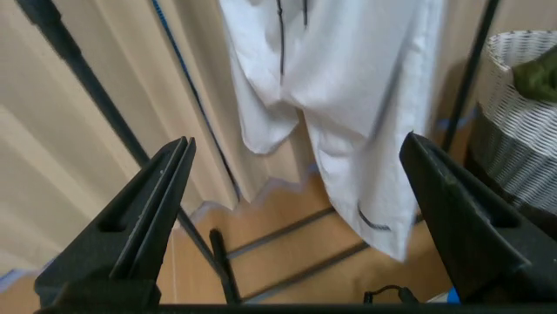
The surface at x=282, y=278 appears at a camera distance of 89.2 cm.
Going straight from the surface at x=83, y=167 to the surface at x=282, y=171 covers 62.8 cm.
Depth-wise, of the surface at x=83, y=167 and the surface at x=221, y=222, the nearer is the surface at x=83, y=167.
